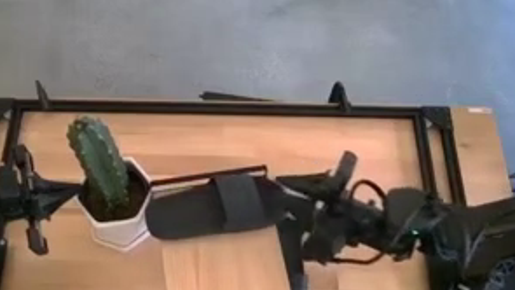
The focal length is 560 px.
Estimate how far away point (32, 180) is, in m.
0.910
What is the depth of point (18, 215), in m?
0.893
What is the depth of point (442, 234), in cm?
76.8
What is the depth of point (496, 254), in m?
0.887
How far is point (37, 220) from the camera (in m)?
0.897
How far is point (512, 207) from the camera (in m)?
0.738
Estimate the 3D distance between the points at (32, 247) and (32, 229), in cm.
2.7
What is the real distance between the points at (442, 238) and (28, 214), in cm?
62.7
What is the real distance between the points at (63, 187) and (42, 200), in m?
0.041
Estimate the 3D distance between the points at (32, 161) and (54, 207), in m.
0.103
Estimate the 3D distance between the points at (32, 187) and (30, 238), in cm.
9.6
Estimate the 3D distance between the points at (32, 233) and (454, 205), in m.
0.624
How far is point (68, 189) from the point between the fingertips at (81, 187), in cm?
2.1
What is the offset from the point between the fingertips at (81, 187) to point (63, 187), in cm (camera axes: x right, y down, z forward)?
-2.6, 0.0, -1.2
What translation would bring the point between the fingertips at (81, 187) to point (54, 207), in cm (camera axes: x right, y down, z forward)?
-4.3, 3.2, 0.0
